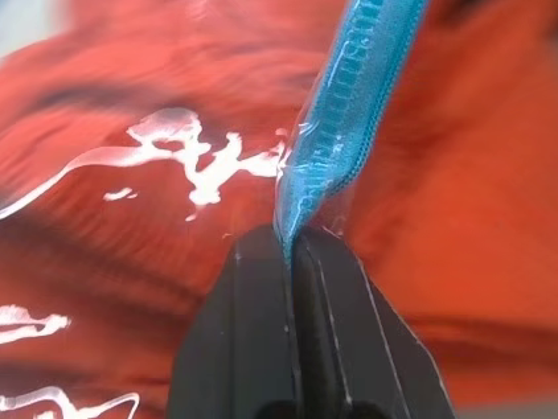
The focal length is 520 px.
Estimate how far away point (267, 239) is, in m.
0.081
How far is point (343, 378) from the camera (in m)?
0.059
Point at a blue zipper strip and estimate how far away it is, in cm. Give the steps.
Pixel: (362, 76)
Edge pixels: (330, 57), (396, 84)
Apparent size = √((396 - 330)² + (84 - 57)²) = 71 px
Actual size ≈ 1.3 cm
Distance = focal length × actual size / apparent size = 520 × 1.3 / 71 = 9.5 cm
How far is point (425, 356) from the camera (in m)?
0.064
